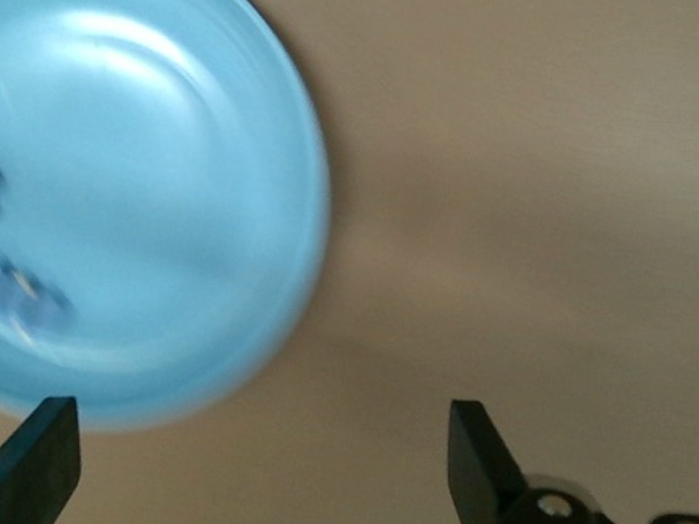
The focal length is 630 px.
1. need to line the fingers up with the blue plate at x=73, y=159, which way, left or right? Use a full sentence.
To grasp the blue plate at x=73, y=159, the jaws have to slide left.
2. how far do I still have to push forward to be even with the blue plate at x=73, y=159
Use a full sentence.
For the fingertips to be even with the blue plate at x=73, y=159, the arm must advance 10.5 cm.
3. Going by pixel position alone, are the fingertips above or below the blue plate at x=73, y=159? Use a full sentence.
In the picture, the fingertips are below the blue plate at x=73, y=159.
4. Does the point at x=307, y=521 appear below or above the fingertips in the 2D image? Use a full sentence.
The point at x=307, y=521 appears below the fingertips in the 2D image.
